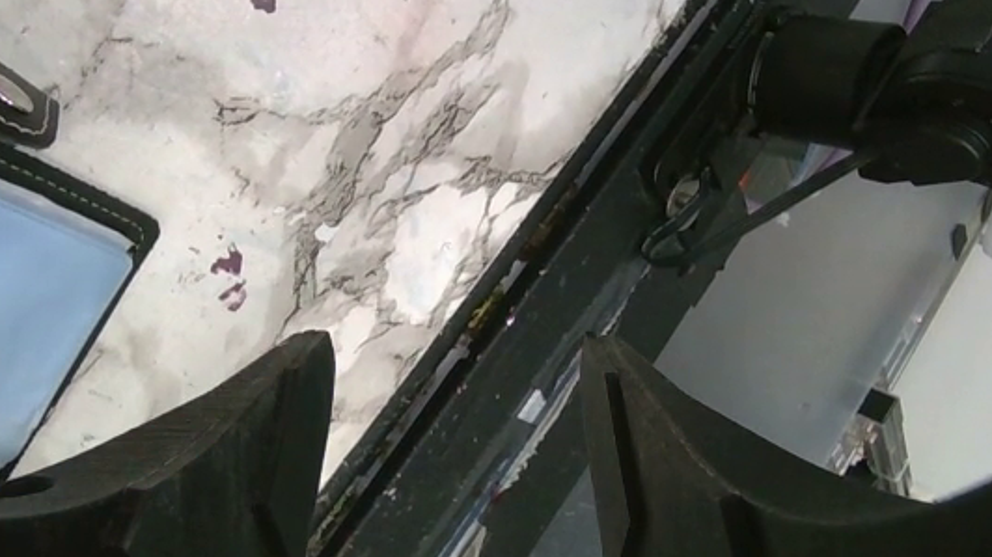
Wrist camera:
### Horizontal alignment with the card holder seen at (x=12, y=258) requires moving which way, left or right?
Relative to my fingers, the card holder seen at (x=12, y=258) is on my left.

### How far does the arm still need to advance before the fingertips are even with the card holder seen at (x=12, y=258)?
Counting only the direction the gripper points, the card holder seen at (x=12, y=258) is ahead of the jaw tips by 0.031 m.

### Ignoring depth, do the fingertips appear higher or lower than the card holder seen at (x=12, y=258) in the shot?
In the shot, the fingertips appear lower than the card holder seen at (x=12, y=258).

